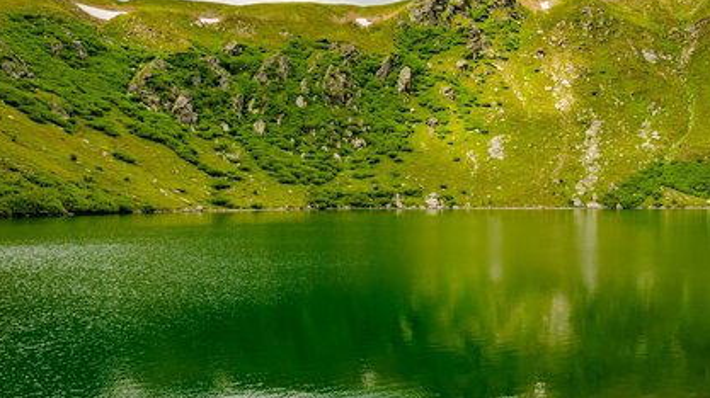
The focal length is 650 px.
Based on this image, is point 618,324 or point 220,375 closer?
point 220,375

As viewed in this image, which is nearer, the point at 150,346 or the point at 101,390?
the point at 101,390

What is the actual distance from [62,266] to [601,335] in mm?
63220

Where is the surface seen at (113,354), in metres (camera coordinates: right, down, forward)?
(-14.94, 10.23, 43.19)

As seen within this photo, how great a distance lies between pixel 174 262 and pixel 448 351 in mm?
50685

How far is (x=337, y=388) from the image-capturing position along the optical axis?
35.1 metres

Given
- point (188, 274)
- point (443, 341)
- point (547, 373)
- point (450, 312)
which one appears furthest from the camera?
point (188, 274)

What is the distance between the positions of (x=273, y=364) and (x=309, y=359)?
2.24 meters

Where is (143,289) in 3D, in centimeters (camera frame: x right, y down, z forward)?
(-1956, 923, 6526)

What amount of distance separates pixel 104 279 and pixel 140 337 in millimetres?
25873

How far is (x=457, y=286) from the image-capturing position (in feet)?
208

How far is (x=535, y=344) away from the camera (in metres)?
41.5

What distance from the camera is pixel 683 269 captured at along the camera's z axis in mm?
68289

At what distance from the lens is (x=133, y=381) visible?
3760 cm

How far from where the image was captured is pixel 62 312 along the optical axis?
5567cm

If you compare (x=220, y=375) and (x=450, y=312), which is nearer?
(x=220, y=375)

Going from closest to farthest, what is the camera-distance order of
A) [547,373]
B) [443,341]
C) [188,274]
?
[547,373]
[443,341]
[188,274]

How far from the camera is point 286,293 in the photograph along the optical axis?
62.2 metres

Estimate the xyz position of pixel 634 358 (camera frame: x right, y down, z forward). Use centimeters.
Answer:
(1738, 997, 3708)

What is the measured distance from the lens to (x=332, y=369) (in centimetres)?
3841

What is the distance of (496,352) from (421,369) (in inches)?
228

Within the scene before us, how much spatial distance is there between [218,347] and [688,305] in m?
37.3

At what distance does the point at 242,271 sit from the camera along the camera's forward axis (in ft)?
250
